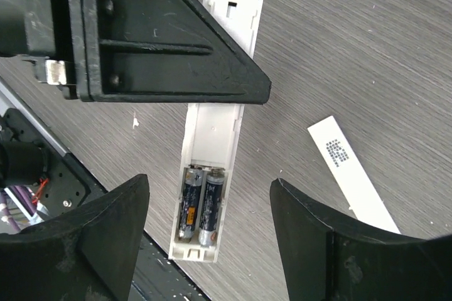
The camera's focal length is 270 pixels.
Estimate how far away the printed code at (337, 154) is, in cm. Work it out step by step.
Physical span: about 2.5 cm
Endpoints: (330, 141), (342, 162)
Apparent span = sqrt((342 - 330)^2 + (162 - 141)^2) = 24 px
Distance from the camera = focal length * physical span / apparent span = 270 * 2.5 / 24 = 28.1 cm
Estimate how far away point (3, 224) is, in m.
0.430
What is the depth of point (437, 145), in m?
0.258
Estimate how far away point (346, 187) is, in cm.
28.0
